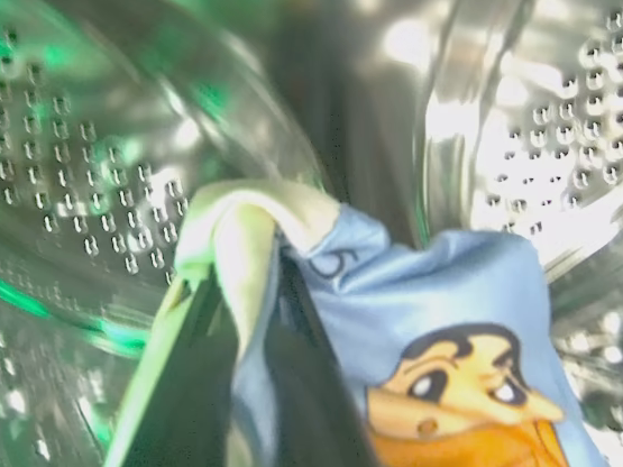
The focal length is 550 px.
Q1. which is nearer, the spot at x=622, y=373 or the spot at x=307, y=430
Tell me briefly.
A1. It's the spot at x=307, y=430.

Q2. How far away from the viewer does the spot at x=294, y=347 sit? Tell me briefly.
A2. The spot at x=294, y=347 sits about 7.4 centimetres away.

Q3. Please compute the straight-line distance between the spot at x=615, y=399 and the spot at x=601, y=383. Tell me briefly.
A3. About 0.9 centimetres.

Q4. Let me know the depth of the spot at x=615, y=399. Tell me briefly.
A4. It's roughly 29.8 centimetres from the lens.

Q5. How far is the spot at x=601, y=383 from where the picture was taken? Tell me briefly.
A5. 30.2 centimetres from the camera.

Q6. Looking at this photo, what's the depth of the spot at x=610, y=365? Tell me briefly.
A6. 30.5 centimetres or so.

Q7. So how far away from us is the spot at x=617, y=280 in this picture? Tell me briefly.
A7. That's 29.9 centimetres.

